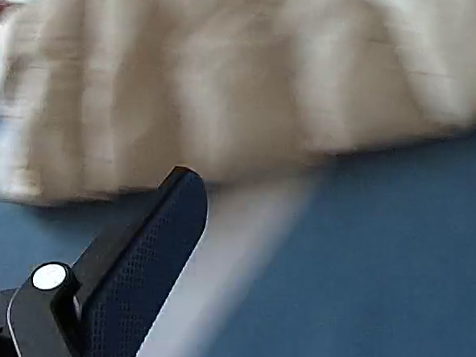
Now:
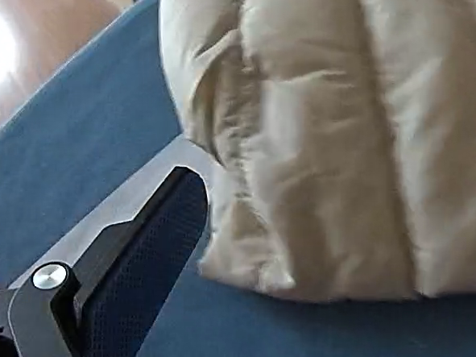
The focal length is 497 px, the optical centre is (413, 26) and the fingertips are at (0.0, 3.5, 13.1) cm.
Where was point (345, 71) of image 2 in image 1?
[75, 54]
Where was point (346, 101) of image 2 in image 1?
[72, 73]
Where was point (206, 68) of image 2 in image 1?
[7, 71]
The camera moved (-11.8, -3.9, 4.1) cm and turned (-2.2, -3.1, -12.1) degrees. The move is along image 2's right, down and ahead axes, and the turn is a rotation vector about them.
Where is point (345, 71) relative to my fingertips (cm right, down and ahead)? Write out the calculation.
In image 1: (75, 54)
Lens distortion: too large to triangulate
Depth ≈ 14.6 cm
Right of the camera = (x - centre x) * depth / focal length = (345 - 413) * 14.6 / 497 = -2.0 cm
Down from the camera = (y - centre y) * depth / focal length = (71 - 26) * 14.6 / 497 = 1.3 cm
From the fingertips = (right, down, depth) - fingertips = (-2.0, 1.3, 14.6) - (0.0, 3.5, 13.1) = (-2.0, -2.2, 1.5) cm
Between the fingers? no
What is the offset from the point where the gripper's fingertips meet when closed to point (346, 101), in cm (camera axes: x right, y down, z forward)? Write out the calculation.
In image 1: (72, 73)
Lens distortion: too large to triangulate
Depth ≈ 14.0 cm
Right of the camera = (x - centre x) * depth / focal length = (346 - 413) * 14.0 / 497 = -1.9 cm
Down from the camera = (y - centre y) * depth / focal length = (101 - 26) * 14.0 / 497 = 2.1 cm
From the fingertips = (right, down, depth) - fingertips = (-1.9, 2.1, 14.0) - (0.0, 3.5, 13.1) = (-1.9, -1.4, 0.9) cm
Between the fingers? maybe
